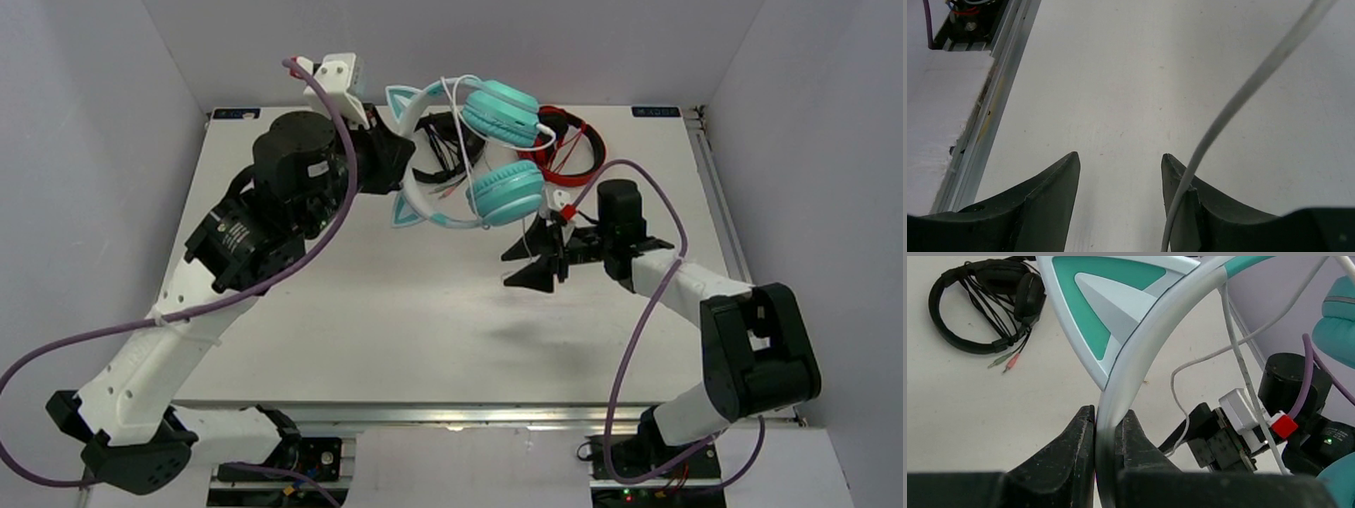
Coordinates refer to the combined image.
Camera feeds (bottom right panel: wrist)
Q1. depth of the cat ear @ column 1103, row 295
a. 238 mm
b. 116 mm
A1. b.

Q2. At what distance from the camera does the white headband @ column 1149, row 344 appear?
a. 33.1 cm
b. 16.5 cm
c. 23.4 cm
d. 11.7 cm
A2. d.

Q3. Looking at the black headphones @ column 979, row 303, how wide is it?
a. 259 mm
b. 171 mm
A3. b.

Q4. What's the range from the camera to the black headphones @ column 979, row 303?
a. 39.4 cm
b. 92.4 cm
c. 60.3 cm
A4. c.

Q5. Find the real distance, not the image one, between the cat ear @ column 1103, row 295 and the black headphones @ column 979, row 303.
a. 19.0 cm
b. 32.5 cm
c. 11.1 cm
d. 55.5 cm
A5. d.

